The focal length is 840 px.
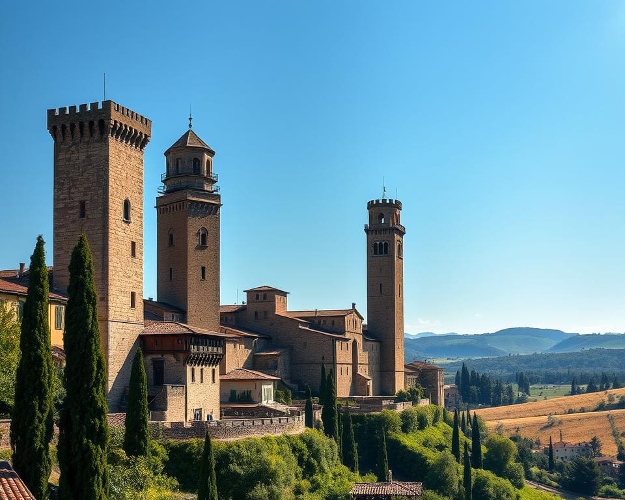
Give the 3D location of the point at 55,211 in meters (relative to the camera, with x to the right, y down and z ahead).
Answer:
(-16.52, -2.45, 53.78)

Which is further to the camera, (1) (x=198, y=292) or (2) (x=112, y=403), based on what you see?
(1) (x=198, y=292)

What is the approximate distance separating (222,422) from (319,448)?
1080 centimetres

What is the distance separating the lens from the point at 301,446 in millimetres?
58656

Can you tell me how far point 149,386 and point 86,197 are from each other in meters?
12.9

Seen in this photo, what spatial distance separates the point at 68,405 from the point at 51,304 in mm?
17698

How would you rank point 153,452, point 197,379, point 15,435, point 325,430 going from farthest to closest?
point 325,430, point 197,379, point 153,452, point 15,435

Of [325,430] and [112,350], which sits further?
[325,430]

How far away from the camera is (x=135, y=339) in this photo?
2160 inches

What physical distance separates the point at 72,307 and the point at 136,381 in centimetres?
1162

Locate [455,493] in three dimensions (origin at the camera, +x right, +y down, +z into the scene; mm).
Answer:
(12817, 21809, 75000)

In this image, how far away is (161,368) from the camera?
5516 cm

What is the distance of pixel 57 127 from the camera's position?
177 feet

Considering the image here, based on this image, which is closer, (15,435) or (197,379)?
(15,435)

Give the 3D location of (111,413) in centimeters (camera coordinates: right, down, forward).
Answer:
(-1209, 979, 5019)

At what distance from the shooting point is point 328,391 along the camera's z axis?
72.1 m

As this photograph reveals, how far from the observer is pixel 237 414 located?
207 ft

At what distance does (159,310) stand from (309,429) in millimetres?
16015

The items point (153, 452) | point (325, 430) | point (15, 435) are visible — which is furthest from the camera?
point (325, 430)

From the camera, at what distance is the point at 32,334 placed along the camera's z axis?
33125mm

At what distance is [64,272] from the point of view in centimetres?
5297

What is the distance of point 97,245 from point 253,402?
21.6 m

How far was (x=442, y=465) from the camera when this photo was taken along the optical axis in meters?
77.1
